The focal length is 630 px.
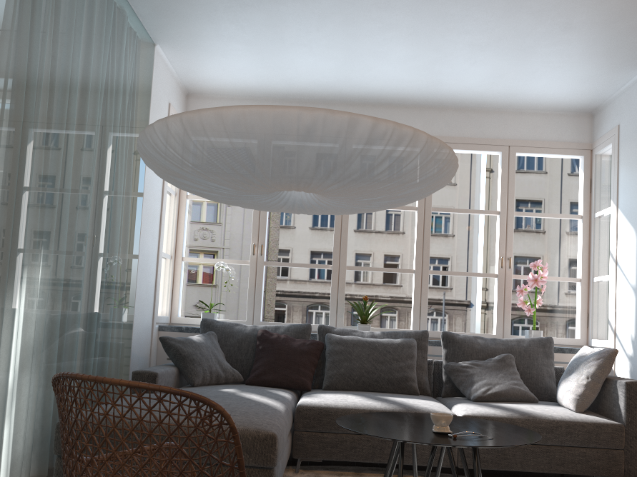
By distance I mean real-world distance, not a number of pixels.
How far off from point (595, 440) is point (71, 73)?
3.46 m

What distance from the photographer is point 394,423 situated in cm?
264

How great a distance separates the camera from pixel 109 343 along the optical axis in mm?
3841

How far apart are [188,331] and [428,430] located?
9.24 ft

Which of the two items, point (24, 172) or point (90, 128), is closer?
point (24, 172)

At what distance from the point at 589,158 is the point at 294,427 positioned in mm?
3455

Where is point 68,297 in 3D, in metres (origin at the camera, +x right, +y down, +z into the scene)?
(-1.28, 0.30, 3.24)

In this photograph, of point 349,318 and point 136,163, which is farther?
point 349,318

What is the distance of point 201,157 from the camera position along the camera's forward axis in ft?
8.26

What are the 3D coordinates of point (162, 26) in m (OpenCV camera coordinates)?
(-1.03, -1.40, 4.28)

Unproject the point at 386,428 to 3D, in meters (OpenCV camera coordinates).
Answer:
(0.27, 0.76, 2.49)

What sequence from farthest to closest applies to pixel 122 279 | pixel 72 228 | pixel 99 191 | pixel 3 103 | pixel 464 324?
1. pixel 464 324
2. pixel 122 279
3. pixel 99 191
4. pixel 72 228
5. pixel 3 103

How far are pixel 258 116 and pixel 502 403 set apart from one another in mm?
2621

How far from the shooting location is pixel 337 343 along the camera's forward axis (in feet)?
14.5

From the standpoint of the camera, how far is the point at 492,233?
54.6 meters

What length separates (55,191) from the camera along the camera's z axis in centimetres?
305

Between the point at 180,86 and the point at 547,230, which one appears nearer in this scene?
the point at 180,86

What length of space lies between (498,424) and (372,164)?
1.31 m

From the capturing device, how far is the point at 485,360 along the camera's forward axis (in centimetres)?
438

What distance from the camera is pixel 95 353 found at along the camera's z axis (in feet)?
11.9

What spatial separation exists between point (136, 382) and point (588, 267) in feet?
15.1

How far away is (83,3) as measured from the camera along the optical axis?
10.9 feet

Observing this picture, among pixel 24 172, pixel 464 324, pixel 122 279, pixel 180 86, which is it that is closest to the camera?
pixel 24 172
